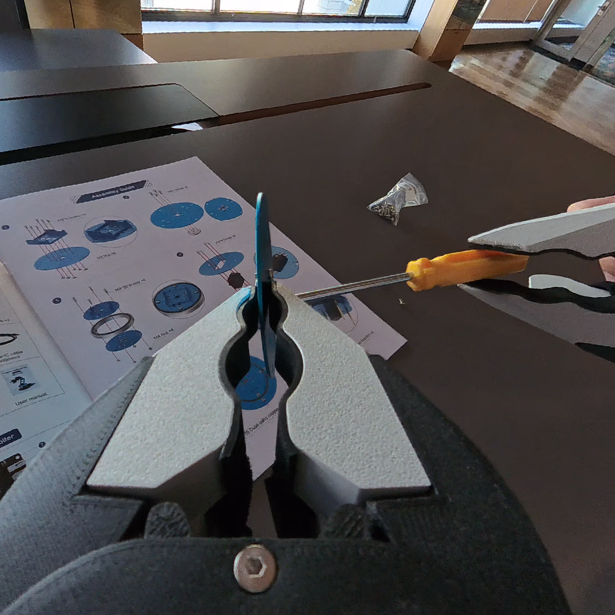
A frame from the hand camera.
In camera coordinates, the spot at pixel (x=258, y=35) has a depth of 146.1 inches.
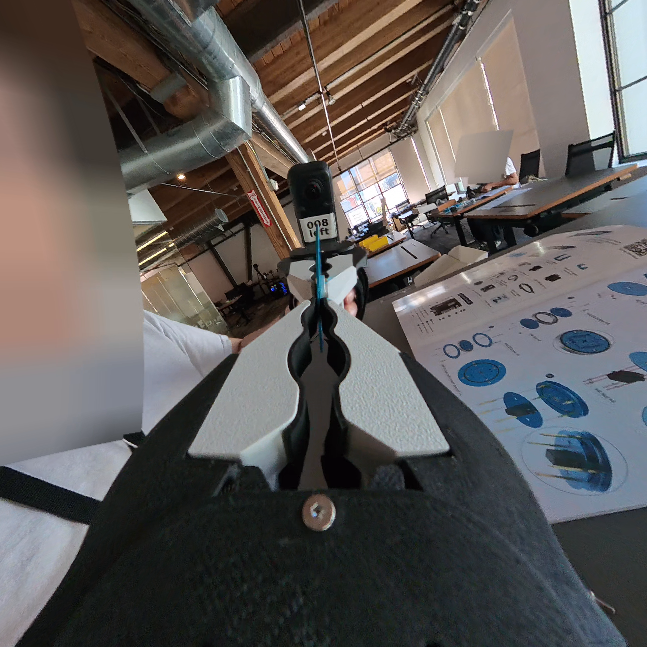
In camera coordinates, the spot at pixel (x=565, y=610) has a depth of 1.7 inches.
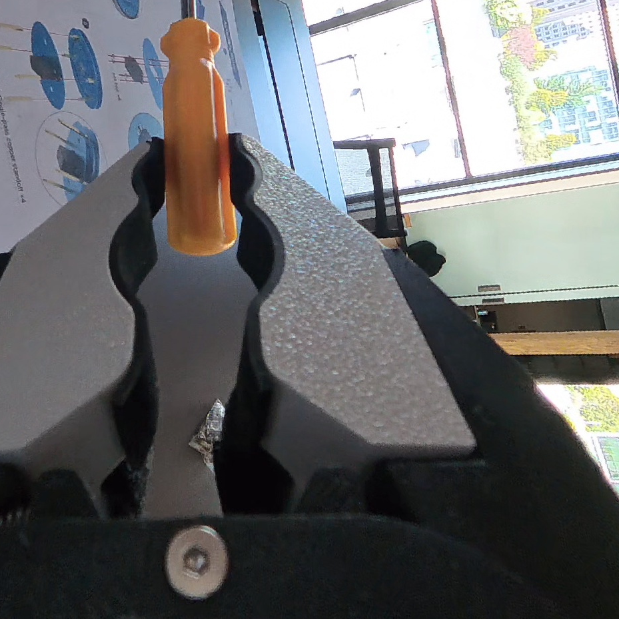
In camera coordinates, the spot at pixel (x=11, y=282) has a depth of 3.2 inches.
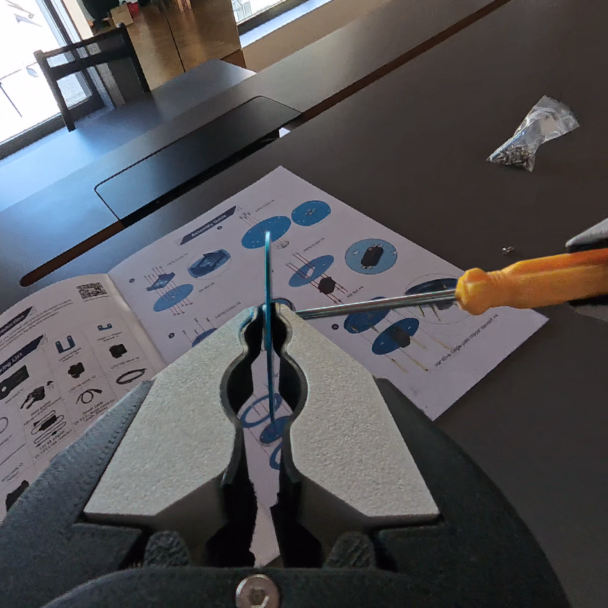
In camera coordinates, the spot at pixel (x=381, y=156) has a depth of 15.4 inches.
